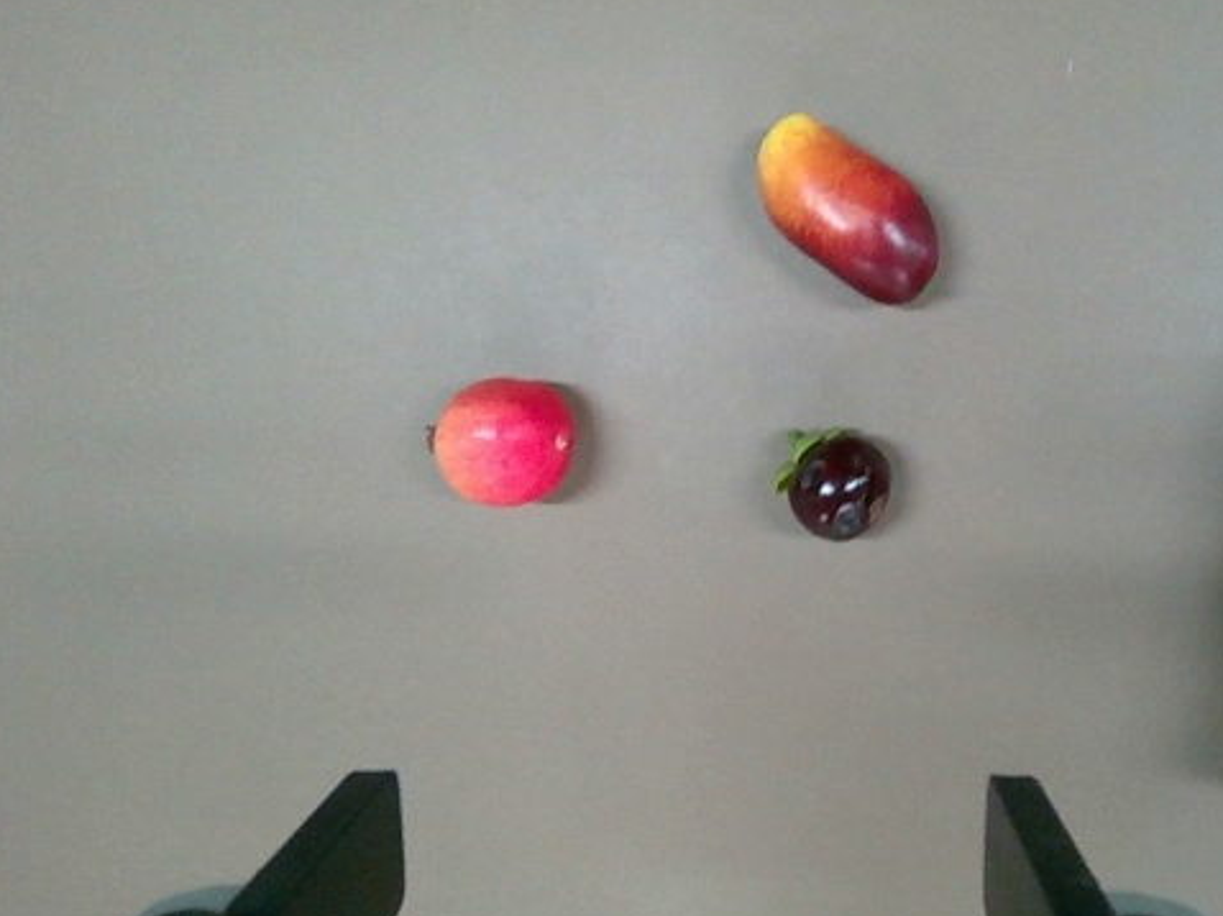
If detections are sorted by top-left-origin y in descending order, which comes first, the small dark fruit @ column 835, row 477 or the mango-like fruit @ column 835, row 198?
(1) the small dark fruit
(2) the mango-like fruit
1
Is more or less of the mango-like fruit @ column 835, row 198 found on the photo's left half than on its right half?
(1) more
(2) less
2
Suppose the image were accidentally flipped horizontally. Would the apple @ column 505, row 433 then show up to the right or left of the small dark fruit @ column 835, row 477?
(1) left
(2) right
2
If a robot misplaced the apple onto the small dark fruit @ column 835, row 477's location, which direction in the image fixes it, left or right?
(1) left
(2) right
1
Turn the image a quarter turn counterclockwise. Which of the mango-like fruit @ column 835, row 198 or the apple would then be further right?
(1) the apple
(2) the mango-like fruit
1
